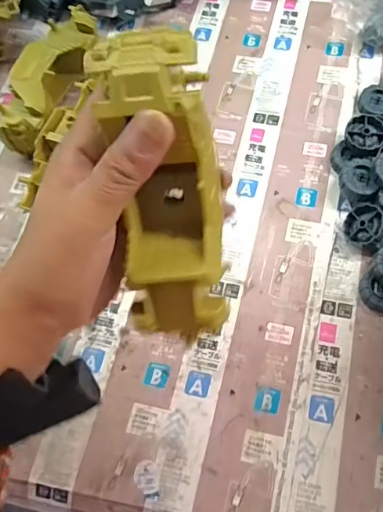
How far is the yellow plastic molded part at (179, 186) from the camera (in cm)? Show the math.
Edge pixels: (130, 30), (191, 343)
Actual span: about 17.3 cm
Apparent span = sqrt((191 - 130)^2 + (343 - 30)^2) = 319 px
Focal length: about 470 px
Distance = focal length * actual span / apparent span = 470 * 17.3 / 319 = 25.5 cm
